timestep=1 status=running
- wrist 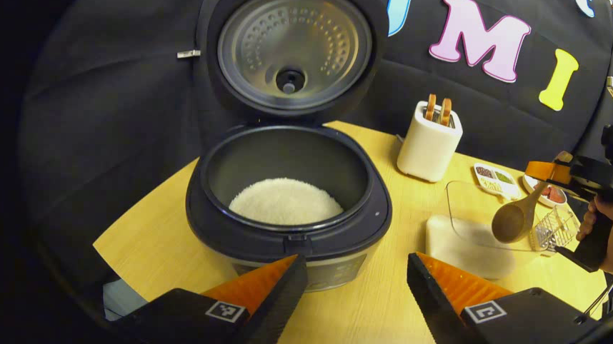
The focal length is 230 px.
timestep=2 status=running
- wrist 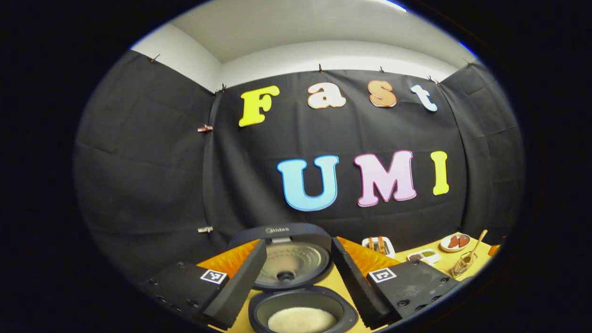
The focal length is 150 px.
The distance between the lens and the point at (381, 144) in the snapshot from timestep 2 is 28.8 inches.
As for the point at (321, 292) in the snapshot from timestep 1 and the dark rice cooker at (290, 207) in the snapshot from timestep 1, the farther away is the dark rice cooker at (290, 207) in the snapshot from timestep 1.
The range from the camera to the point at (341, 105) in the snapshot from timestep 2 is 32.0 inches.
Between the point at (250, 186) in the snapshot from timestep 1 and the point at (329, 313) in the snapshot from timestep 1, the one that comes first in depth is the point at (329, 313) in the snapshot from timestep 1.
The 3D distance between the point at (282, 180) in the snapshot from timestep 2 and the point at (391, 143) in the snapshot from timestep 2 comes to 25.8 inches.
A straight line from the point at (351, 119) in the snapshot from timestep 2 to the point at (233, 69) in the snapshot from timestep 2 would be 56.2 inches long.
